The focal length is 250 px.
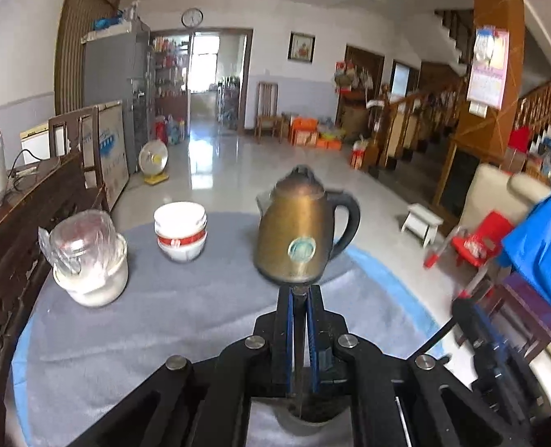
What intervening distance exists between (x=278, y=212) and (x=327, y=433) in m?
0.380

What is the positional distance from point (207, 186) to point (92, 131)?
137.2 cm

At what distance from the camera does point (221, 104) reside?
162.94 inches

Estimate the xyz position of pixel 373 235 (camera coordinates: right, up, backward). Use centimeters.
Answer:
(75.3, -9.3, -183.0)

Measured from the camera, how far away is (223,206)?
209.6 cm

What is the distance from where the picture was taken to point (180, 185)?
240.8 cm

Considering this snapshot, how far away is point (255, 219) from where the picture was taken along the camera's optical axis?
2.435 feet

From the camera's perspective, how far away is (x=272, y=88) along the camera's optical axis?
400.3 centimetres

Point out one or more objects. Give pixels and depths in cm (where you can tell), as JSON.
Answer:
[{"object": "brass-coloured kettle", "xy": [296, 230], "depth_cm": 45.5}, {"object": "white pot", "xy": [91, 271], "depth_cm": 35.8}, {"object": "pink calendar", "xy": [485, 79], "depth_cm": 119.6}, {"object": "round metal holder", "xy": [302, 424]}, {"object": "thin dark handle", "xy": [298, 336]}, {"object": "bench", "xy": [29, 248]}]

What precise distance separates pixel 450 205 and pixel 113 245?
94.76 inches

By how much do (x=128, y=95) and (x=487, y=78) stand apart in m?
3.297

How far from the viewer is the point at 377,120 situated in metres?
2.831

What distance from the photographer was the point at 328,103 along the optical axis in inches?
174.98

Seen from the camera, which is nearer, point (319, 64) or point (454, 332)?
point (454, 332)

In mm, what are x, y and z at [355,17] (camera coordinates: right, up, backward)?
(1434, 4021, -3461)

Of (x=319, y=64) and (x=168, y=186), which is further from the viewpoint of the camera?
(x=319, y=64)

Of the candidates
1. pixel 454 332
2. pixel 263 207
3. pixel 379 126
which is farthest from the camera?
pixel 379 126

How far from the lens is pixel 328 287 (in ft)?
1.697
